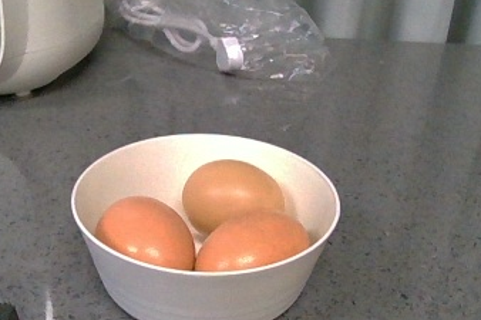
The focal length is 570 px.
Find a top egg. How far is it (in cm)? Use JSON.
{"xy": [226, 188], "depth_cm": 27.2}
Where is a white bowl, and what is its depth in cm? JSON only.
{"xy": [182, 302], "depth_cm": 21.7}
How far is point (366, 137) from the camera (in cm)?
42.2
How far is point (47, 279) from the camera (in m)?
0.273
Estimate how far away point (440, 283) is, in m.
0.276
